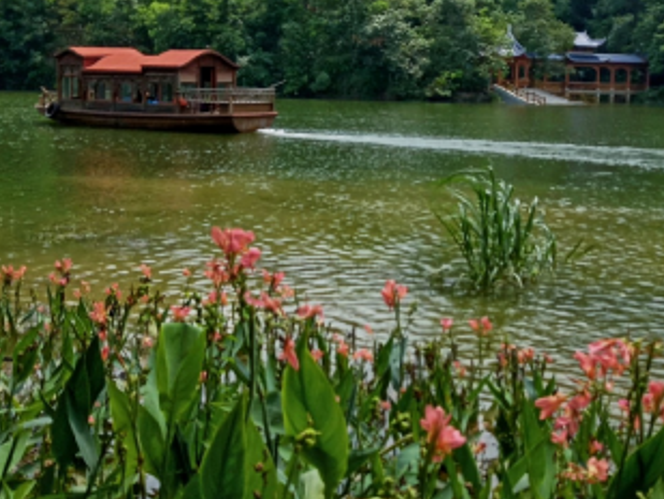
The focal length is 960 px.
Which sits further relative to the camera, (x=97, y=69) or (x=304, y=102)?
(x=304, y=102)

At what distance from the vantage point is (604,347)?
224 cm

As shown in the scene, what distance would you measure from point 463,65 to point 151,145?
86.9 ft

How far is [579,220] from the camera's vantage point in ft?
38.7

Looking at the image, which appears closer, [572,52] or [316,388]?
[316,388]

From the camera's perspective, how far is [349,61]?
154 ft

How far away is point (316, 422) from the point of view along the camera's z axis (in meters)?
2.10

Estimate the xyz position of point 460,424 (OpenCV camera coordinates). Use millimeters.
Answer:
(423, 564, 3197)

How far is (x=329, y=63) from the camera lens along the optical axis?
4719 centimetres

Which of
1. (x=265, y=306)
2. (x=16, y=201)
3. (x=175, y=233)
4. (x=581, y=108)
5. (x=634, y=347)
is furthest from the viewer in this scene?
(x=581, y=108)

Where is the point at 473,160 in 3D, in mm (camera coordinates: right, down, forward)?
(2913, -1830, 19540)

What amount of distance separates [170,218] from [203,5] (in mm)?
39899

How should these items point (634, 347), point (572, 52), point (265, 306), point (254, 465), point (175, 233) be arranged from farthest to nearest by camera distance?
point (572, 52)
point (175, 233)
point (265, 306)
point (634, 347)
point (254, 465)

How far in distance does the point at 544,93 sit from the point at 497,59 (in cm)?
338

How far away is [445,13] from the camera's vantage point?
4574 cm

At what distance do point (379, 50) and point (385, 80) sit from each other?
160 centimetres

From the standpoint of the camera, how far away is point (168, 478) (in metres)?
2.18

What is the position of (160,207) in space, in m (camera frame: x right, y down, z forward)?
(-2.21, -0.56, 12.63)

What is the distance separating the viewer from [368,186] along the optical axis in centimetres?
1513

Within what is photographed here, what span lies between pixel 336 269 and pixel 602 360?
6.58 metres

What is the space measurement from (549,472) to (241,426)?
77cm

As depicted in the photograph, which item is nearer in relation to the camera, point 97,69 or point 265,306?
point 265,306

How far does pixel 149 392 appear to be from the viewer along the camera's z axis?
2.29 metres
